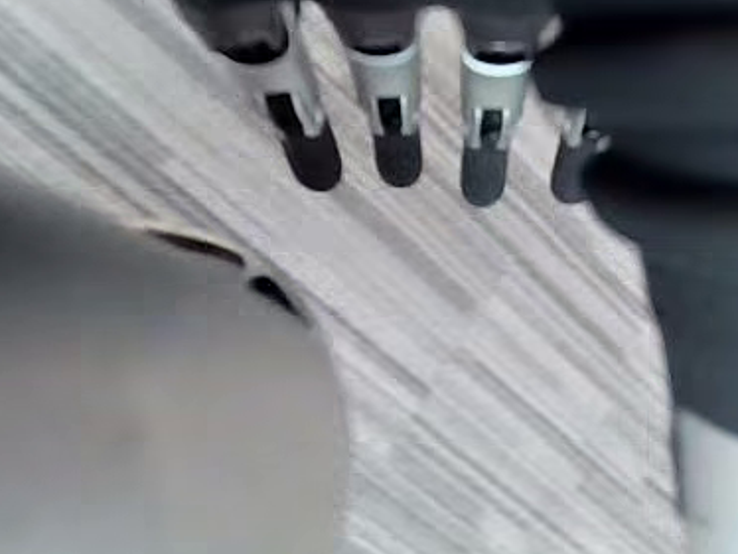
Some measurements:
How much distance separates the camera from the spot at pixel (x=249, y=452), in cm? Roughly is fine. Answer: roughly 16 cm
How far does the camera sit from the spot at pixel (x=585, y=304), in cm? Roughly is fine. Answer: roughly 78 cm
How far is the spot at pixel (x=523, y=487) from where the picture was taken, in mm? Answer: roughly 704 mm
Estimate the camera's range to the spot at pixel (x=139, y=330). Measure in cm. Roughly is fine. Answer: roughly 15 cm
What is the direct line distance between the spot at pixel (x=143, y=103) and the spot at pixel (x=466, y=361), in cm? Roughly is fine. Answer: roughly 43 cm
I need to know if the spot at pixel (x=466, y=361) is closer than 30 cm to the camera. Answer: no
